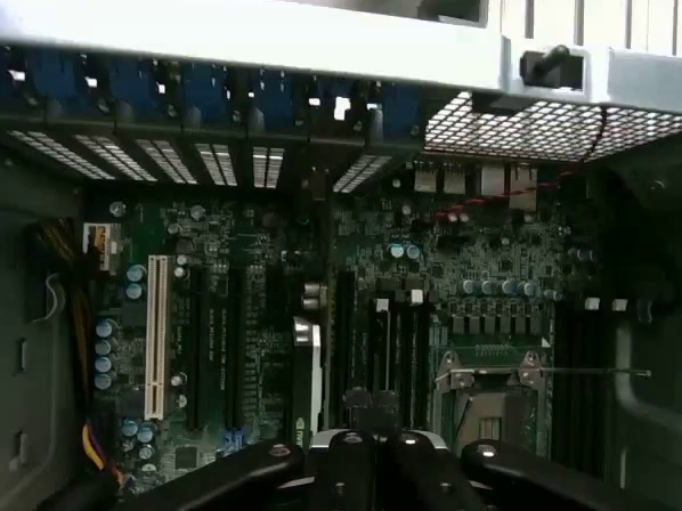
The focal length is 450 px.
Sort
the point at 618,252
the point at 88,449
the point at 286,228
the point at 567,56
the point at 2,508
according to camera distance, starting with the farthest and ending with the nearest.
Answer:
the point at 618,252
the point at 286,228
the point at 88,449
the point at 2,508
the point at 567,56

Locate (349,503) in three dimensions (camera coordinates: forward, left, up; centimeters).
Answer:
(7.9, -0.2, -4.5)

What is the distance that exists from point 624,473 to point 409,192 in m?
0.234

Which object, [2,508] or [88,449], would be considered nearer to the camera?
[2,508]

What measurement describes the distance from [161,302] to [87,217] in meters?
0.062

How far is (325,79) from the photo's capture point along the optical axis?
148mm

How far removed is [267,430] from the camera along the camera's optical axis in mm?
254

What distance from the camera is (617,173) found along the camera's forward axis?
246 millimetres

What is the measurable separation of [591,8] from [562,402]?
0.281 meters

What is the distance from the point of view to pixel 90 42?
103 millimetres

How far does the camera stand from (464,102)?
0.172 meters

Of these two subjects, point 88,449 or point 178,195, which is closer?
point 88,449

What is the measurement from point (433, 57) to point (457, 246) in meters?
0.173

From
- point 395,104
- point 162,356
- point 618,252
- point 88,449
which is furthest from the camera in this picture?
point 618,252

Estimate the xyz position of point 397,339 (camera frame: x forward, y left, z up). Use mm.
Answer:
(267, -34, -50)

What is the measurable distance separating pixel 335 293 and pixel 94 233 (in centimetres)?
13.0

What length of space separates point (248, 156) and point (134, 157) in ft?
0.159

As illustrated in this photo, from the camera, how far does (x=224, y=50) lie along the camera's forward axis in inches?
4.29

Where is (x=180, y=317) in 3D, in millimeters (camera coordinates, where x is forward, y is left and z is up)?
(247, 88, -34)

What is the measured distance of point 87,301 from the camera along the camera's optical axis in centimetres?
22.4

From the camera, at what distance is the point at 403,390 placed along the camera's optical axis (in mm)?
268

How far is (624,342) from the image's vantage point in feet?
0.964

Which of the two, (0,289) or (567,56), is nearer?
(567,56)
